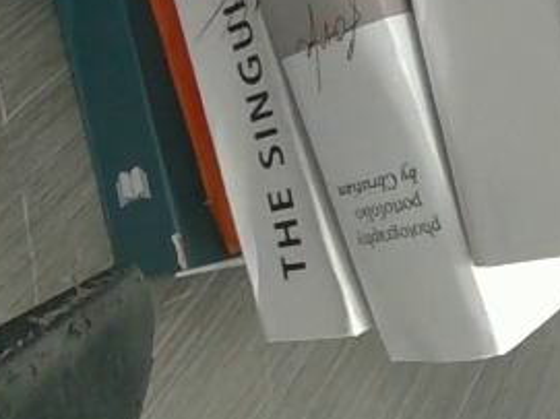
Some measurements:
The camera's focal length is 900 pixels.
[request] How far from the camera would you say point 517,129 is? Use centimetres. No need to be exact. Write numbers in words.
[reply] nineteen centimetres
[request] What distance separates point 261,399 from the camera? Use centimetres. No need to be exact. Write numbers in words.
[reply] thirty-four centimetres
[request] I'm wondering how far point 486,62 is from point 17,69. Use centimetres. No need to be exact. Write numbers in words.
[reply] eighteen centimetres
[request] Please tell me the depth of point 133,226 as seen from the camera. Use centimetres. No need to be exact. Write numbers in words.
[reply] thirty-one centimetres
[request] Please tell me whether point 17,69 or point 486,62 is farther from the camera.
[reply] point 17,69
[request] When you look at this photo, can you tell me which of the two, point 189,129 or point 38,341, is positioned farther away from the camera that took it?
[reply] point 189,129
